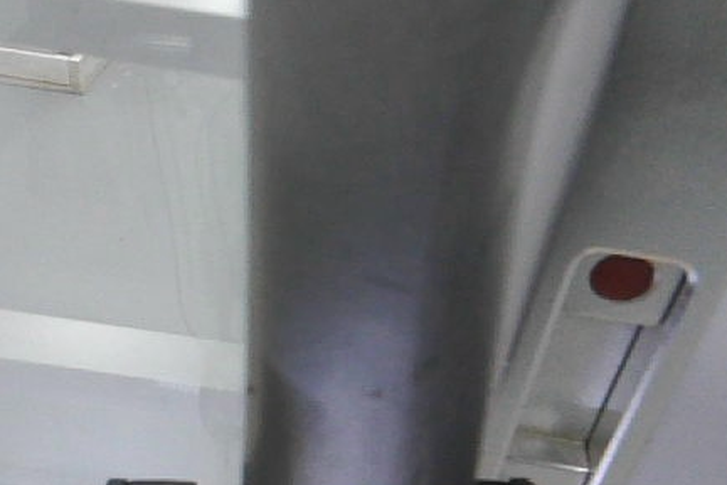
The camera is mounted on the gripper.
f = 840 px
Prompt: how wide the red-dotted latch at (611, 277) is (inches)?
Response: 0.9 in

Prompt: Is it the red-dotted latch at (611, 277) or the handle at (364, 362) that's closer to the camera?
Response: the handle

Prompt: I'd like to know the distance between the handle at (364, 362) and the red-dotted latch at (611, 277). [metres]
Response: 0.136 m

